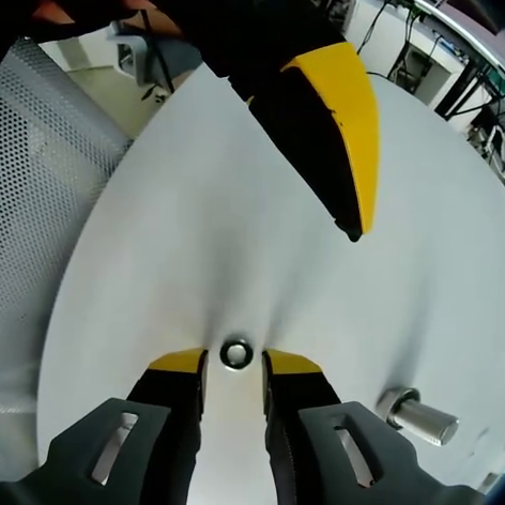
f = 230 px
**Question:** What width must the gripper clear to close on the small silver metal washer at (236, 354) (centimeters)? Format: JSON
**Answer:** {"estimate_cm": 1.9}

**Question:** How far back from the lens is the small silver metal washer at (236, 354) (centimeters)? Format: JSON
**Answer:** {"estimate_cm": 12.3}

